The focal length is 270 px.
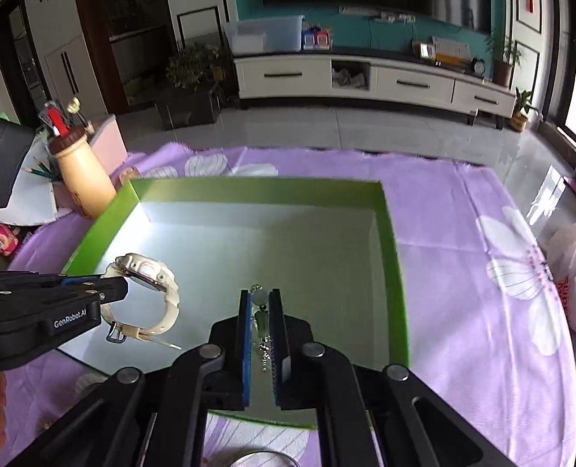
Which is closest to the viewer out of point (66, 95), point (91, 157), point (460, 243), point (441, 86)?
point (460, 243)

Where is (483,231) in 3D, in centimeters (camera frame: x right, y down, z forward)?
(25.9, -0.2, 28.8)

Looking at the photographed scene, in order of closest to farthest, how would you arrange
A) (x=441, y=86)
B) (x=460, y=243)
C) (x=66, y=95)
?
(x=460, y=243) → (x=441, y=86) → (x=66, y=95)

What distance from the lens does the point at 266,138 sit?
1.402 m

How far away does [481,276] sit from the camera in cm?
24.4

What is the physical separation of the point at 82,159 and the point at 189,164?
0.180 metres

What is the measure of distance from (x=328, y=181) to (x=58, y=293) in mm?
228

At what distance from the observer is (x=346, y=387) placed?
5.9cm

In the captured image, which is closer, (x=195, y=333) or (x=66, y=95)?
(x=195, y=333)

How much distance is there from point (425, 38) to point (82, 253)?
7.200 ft

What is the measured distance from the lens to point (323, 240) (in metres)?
0.288

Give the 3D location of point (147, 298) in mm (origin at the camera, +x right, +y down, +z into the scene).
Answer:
(-142, 68, 244)

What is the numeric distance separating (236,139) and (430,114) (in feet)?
4.372

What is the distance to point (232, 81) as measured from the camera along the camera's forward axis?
161.8 cm

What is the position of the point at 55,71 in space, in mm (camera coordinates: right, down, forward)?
(-2302, -1663, 1587)

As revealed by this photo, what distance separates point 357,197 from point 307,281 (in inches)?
3.73

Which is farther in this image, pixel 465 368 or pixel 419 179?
pixel 419 179

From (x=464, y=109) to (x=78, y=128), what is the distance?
6.769 feet

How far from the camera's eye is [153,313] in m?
0.232

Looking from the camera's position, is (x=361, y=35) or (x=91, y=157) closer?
(x=91, y=157)

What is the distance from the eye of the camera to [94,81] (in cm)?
174.0

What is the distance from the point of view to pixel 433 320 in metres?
0.219

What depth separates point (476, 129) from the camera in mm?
1505
